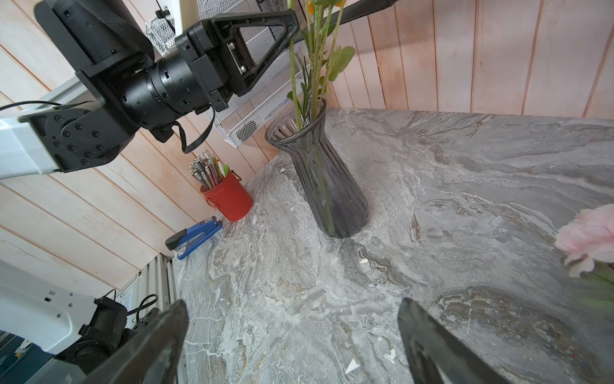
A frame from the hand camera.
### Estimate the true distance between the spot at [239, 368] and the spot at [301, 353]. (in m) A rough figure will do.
0.11 m.

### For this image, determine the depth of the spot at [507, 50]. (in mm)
355 mm.

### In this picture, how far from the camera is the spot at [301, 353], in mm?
302 mm.

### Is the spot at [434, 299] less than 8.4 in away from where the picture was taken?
No.

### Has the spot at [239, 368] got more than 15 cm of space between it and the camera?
Yes.

